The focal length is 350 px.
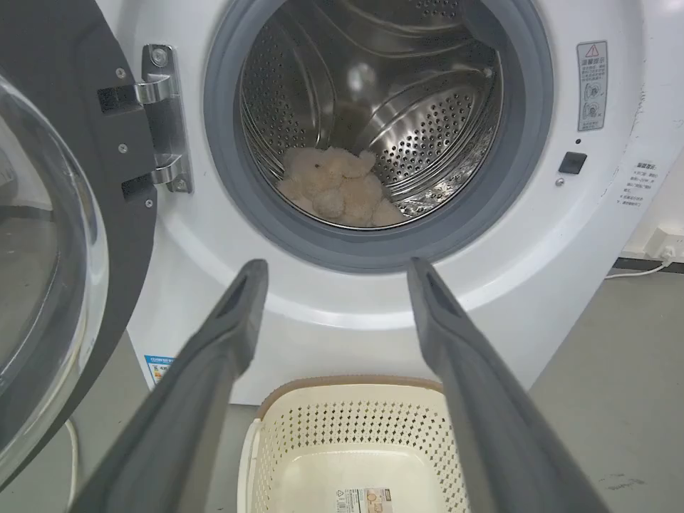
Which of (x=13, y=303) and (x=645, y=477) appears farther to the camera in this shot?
(x=645, y=477)

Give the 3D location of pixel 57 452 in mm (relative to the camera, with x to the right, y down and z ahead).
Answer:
(-432, 298, 520)

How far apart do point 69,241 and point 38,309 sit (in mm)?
71

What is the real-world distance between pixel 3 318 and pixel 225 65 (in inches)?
10.60

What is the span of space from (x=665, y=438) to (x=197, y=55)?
0.97 meters

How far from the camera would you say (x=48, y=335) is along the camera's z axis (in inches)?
9.86

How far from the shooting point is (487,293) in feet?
1.45

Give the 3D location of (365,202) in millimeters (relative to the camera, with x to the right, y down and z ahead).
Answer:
(39, -100, 648)

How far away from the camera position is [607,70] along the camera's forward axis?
0.997ft

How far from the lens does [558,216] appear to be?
39.1cm

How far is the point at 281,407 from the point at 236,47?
0.43m

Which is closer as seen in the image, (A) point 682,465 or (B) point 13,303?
(B) point 13,303

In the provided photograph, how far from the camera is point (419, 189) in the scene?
73.1 cm

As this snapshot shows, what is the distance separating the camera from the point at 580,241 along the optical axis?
15.24 inches

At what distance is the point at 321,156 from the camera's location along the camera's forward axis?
0.61 metres

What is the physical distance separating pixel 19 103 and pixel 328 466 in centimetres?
56.5

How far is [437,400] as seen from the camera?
1.676 feet

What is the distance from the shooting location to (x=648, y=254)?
3.410ft

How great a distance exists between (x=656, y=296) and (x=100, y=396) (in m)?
1.39

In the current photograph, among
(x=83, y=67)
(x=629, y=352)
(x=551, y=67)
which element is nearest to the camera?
(x=83, y=67)

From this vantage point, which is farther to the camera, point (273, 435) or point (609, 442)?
point (609, 442)

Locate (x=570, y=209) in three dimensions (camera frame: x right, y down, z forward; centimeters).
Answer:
(25.6, -5.2, 38.5)

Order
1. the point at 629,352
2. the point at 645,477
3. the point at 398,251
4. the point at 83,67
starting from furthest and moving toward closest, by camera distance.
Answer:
1. the point at 629,352
2. the point at 645,477
3. the point at 398,251
4. the point at 83,67
